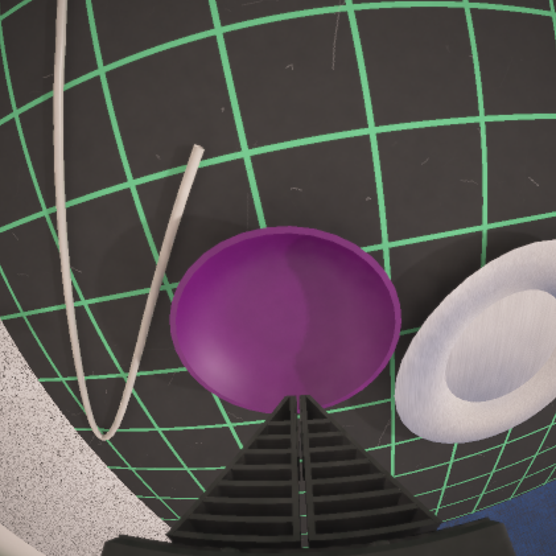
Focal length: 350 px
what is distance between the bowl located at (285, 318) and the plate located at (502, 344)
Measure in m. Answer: 0.143
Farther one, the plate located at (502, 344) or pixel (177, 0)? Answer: plate located at (502, 344)
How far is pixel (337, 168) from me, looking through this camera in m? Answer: 0.150
